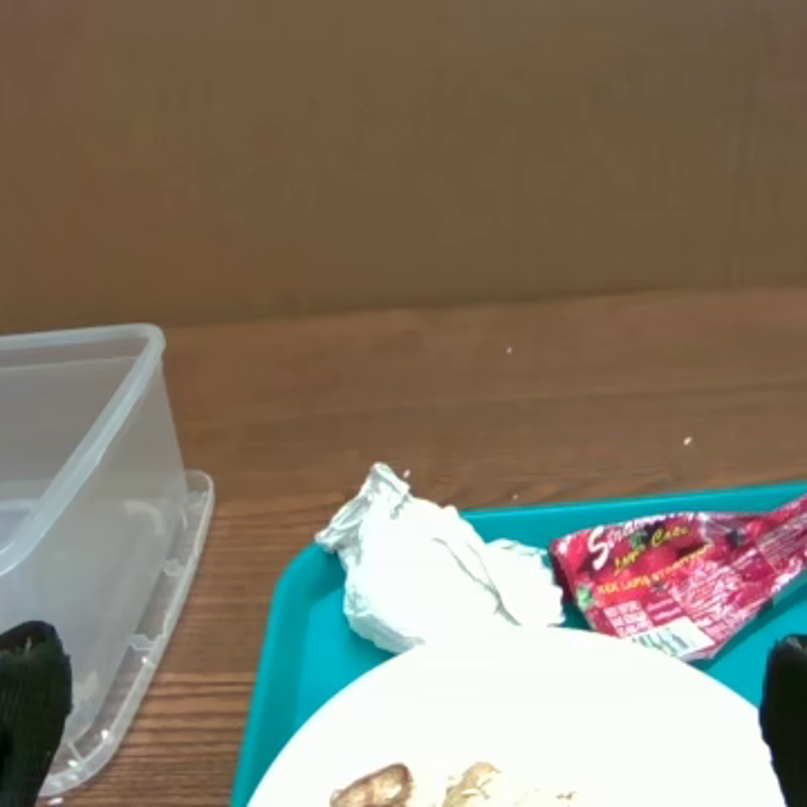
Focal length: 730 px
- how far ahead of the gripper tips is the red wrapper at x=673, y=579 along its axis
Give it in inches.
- 6.7 in
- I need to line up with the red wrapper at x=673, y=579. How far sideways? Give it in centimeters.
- right: 10.6 cm
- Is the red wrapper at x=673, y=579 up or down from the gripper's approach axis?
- down
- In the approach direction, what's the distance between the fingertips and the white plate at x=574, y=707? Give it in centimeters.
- 11.2 cm
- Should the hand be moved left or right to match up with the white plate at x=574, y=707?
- right
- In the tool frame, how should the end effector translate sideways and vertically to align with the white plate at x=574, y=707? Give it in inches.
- right: 2.2 in, then down: 5.3 in
